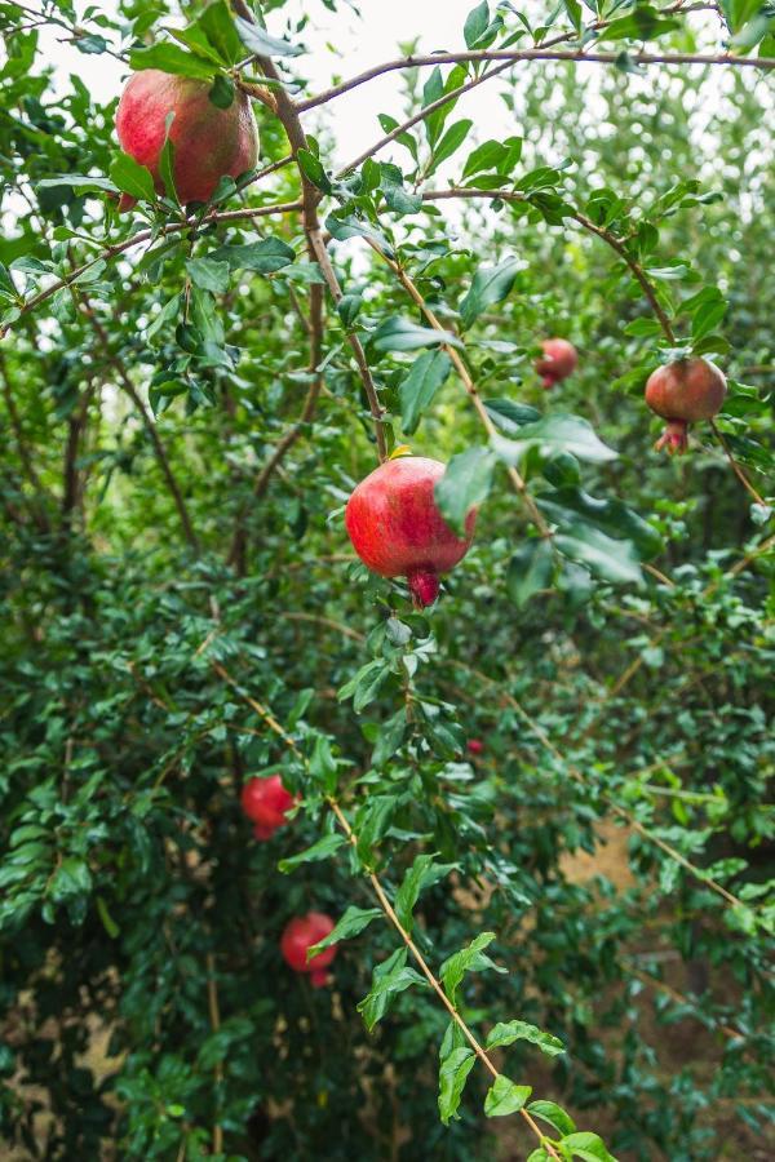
Verify: width of the green leaf @ 556,440 > 4cm?
no
What is the depth value of the ripe red pomegranate @ 406,526, in cm?
69.1cm
More than 2cm wide: is that true of the stem of fruit @ 319,244?
no
Depth-wise, the stem of fruit @ 319,244 or the green leaf @ 556,440: which comes first?
the green leaf
Looking at the picture, what's the actual width of the narrow green leaf @ 464,486, in cm?
2.3cm
What does the ripe red pomegranate @ 406,526 measure across, in cm?
8.2cm
Find the distance between the narrow green leaf @ 464,486 and the camera. Give it in cm.
53.3cm
